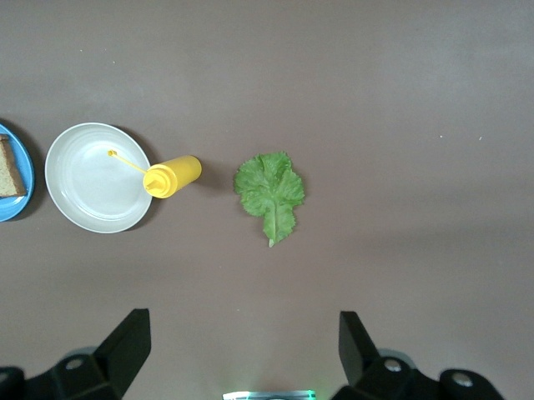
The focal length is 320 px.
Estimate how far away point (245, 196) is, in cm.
57.4
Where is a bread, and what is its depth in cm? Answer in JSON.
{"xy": [12, 187], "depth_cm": 58.2}
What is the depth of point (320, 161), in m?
0.56
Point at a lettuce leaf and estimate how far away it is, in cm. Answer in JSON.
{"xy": [268, 185], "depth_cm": 56.6}
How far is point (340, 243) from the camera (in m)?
0.60
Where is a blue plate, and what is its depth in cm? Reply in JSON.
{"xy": [12, 206], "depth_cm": 59.8}
